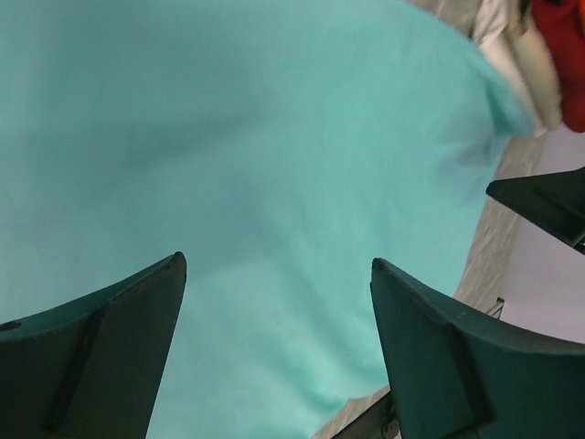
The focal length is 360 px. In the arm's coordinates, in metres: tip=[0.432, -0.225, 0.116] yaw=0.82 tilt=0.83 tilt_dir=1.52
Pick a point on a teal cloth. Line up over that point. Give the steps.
Teal cloth: pixel (289, 142)
Going straight down, the gripper lands at: (179, 202)
Gap right in the image ≈ 0.086 m
Gap up in the image ≈ 0.028 m
Image right, in the arm's axes = (cos(yaw), sin(yaw)) = (cos(0.82), sin(0.82)) = (0.682, 0.731)
Image up, in the arm's axes = (-sin(yaw), cos(yaw)) = (-0.731, 0.682)
Move = gap right × image right + gap up × image up = 0.086 × (0.682, 0.731) + 0.028 × (-0.731, 0.682) = (0.038, 0.082) m
Target = tip + move = (0.432, -0.225) + (0.038, 0.082) = (0.470, -0.143) m
Length of the move = √(0.038² + 0.082²) = 0.090 m
Lined up already (within 0.02 m)? 0.090 ≥ 0.02, so no
